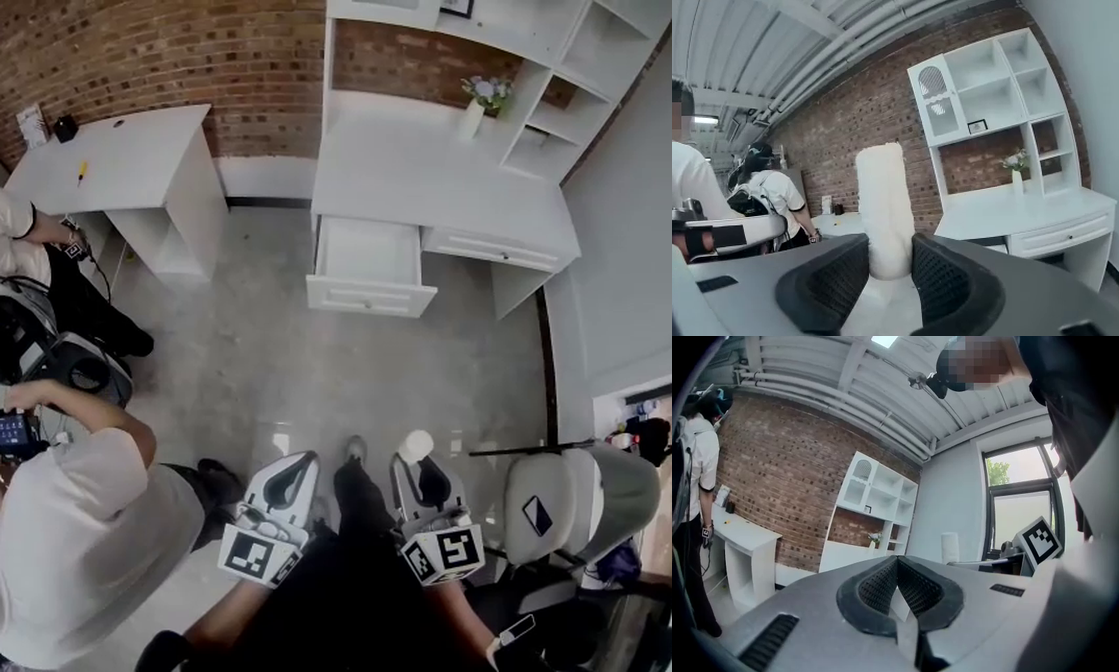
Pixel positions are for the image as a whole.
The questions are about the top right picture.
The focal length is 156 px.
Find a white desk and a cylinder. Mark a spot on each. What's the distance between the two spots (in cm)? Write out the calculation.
White desk: pixel (1031, 203), depth ≈ 77.8 cm
Cylinder: pixel (883, 205), depth ≈ 10.3 cm
Gap across the image ≈ 92.3 cm
Depth gap = 77.8 - 10.3 = 67.5 cm
Distance = sqrt(gap across the image^2 + depth gap^2) = sqrt(92.3^2 + 67.5^2) = 114.3 cm
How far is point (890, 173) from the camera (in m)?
0.107
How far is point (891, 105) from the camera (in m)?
1.602
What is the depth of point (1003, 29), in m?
1.047
